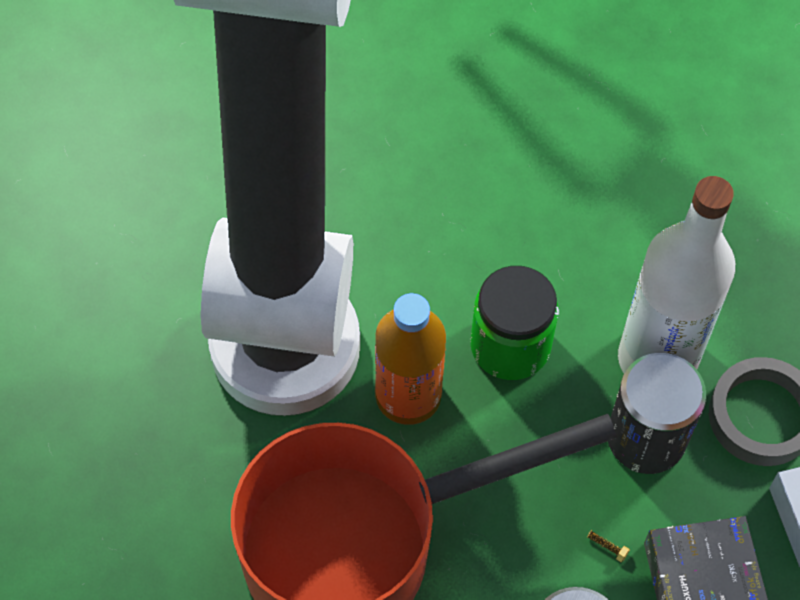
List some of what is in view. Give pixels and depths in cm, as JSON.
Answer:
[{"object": "pot", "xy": [359, 509], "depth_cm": 151.5}]

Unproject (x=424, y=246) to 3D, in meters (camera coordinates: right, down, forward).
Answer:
(0.024, -0.052, 1.647)

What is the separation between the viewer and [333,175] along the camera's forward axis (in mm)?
1683

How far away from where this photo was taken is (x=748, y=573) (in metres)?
1.46

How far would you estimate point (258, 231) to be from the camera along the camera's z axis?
1363mm

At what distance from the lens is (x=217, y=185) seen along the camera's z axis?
1676mm

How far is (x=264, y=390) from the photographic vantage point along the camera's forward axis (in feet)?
5.04

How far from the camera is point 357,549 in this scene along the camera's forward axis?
4.914ft

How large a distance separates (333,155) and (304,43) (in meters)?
0.49

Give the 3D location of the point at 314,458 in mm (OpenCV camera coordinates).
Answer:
(-77, 142, 1509)

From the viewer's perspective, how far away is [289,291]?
4.674 ft

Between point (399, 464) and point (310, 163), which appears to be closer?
point (310, 163)

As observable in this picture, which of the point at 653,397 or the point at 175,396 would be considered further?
the point at 175,396

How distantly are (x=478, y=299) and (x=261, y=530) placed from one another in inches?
11.20

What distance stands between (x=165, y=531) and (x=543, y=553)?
339mm

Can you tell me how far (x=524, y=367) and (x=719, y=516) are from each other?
0.728ft

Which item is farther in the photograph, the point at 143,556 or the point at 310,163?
the point at 143,556

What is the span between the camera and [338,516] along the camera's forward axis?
4.960 feet
